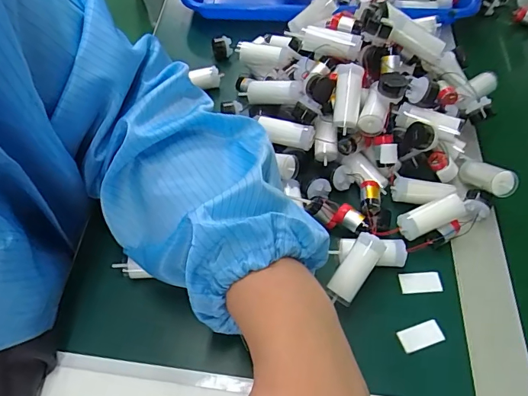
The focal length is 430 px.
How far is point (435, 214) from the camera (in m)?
0.33
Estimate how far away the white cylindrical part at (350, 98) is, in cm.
35.4
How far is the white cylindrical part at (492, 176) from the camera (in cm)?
35.2
